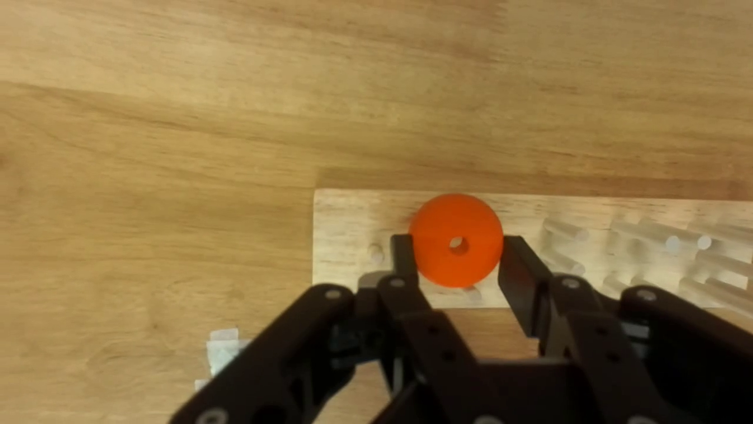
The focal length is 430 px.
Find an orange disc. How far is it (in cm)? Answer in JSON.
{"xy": [456, 227], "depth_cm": 16.2}
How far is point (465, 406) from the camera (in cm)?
7.3
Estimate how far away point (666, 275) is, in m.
0.21
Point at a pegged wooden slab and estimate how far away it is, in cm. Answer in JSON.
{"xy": [359, 215], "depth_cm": 18.6}
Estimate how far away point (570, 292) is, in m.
0.12
